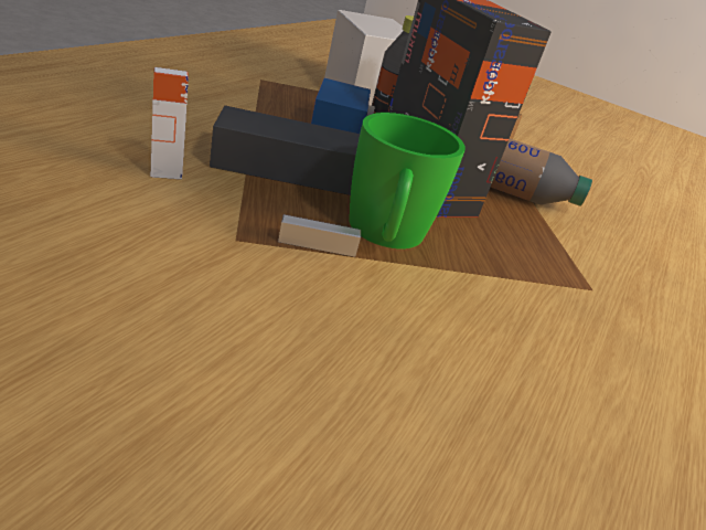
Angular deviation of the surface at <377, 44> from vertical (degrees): 0 deg
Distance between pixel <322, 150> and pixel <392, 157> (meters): 0.105 meters
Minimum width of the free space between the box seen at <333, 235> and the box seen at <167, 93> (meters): 0.109 meters
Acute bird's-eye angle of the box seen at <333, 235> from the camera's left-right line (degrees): 0 deg
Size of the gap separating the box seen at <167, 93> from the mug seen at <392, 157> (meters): 0.139 meters
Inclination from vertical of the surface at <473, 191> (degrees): 0 deg
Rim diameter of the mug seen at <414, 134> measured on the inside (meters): 0.075 meters
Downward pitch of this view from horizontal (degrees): 33 deg
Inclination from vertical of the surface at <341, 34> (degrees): 0 deg
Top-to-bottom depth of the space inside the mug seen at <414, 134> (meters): 0.080 meters
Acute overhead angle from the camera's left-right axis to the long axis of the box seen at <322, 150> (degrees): 0 deg
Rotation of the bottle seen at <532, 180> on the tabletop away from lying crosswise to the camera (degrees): 20 deg
